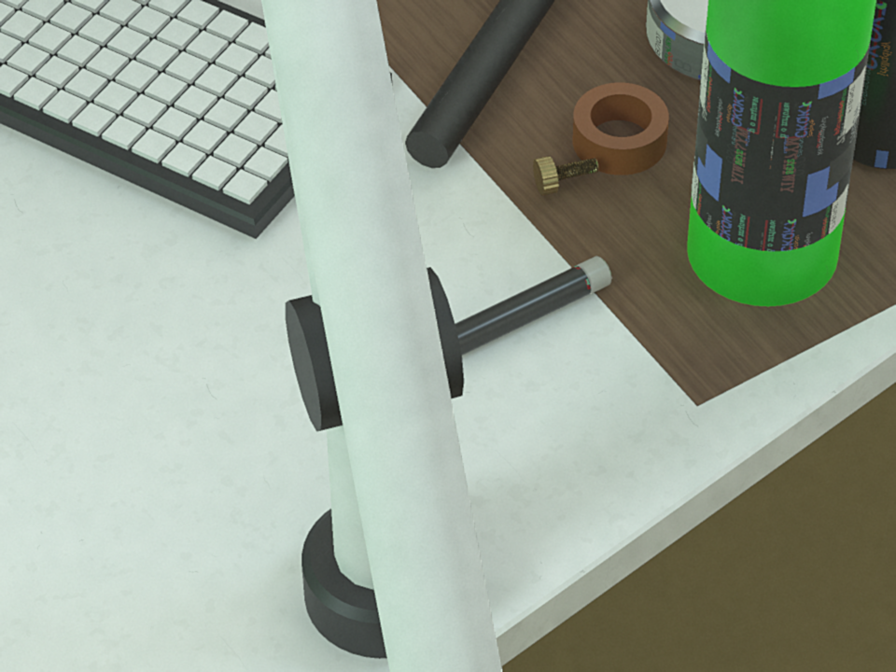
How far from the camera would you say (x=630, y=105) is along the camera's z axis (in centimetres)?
143.1

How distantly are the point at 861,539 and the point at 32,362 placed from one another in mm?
888

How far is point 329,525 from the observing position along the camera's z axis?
4.012 feet

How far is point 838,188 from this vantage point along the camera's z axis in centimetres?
130.9

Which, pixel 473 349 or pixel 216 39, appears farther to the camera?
pixel 216 39

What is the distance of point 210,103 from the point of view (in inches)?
56.20

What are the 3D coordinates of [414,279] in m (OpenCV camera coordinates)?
(-0.012, -0.021, 1.022)

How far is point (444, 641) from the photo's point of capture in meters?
1.021

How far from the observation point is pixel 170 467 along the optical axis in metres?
1.290

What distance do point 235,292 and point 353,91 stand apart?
363 millimetres

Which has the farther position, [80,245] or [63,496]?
[80,245]

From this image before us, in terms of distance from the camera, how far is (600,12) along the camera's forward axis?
149.6 centimetres

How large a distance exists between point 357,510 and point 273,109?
0.331 meters

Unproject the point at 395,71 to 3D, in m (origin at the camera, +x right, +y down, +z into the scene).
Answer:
(-0.028, -0.142, 1.466)

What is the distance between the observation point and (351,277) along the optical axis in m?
1.017

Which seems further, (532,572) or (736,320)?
(736,320)

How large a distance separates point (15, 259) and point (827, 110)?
0.417 metres
